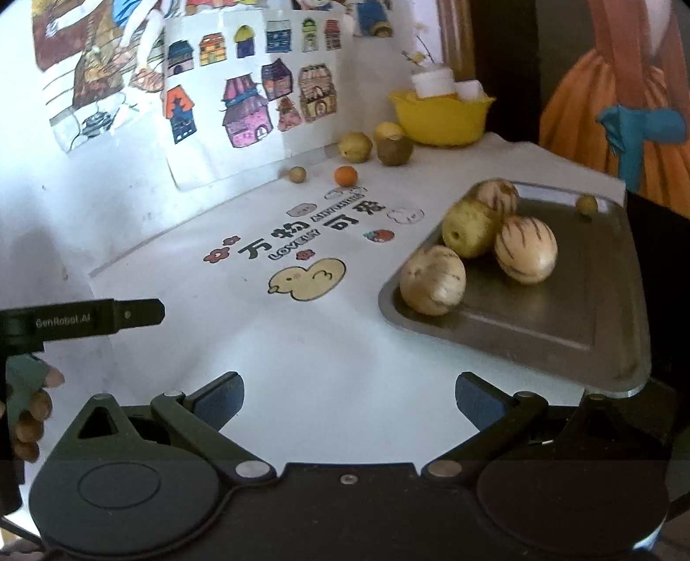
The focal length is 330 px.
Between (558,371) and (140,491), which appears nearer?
(140,491)

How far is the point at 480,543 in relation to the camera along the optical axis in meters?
0.032

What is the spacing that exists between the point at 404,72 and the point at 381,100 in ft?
0.338

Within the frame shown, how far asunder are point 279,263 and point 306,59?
1.257 ft

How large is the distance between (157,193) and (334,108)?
1.111ft

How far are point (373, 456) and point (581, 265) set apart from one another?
0.247 metres

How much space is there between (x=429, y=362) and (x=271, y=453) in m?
0.113

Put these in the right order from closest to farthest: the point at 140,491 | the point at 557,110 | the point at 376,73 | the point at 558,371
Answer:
the point at 140,491 < the point at 558,371 < the point at 376,73 < the point at 557,110

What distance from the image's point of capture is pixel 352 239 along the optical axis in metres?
0.338

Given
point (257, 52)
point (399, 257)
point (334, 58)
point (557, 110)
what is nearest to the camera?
point (399, 257)

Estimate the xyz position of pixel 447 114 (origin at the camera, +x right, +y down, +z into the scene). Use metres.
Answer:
(0.177, -0.292, 0.502)

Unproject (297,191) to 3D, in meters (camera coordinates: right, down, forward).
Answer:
(-0.070, -0.131, 0.468)

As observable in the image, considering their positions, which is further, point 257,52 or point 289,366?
point 257,52

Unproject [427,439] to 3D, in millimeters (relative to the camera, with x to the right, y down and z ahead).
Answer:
(45, 86, 160)

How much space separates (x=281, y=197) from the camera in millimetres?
455

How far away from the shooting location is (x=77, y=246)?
0.331 m

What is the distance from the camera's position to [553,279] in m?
0.240

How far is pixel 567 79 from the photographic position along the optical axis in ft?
1.816

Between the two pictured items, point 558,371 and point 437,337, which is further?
point 437,337

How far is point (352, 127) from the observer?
582 millimetres

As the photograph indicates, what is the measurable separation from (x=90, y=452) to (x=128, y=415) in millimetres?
24

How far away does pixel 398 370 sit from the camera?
0.200 meters

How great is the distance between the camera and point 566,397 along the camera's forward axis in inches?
6.29
